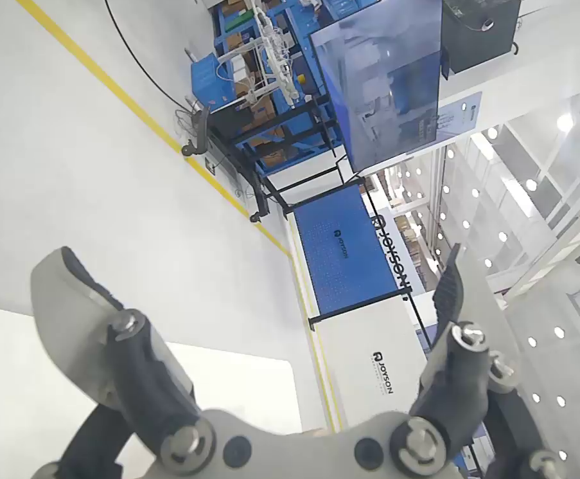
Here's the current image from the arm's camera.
Point (x=137, y=339) and point (x=265, y=74): which one is nearer to the camera? Answer: It looks like point (x=137, y=339) is nearer.
In this picture, how far from the camera is point (x=489, y=222)? Answer: Point (x=489, y=222) sits about 19.1 feet away.
closer to camera: point (x=546, y=211) or point (x=114, y=331)? Answer: Point (x=114, y=331).
Find the distance between point (x=130, y=334) and point (x=265, y=74). Answer: Around 9.6 feet.
What's the depth of point (x=313, y=388) in this frame? Answer: Maybe 9.5 feet.
Determine the distance from point (x=114, y=331) to point (x=546, y=211). Answer: 20.4 feet
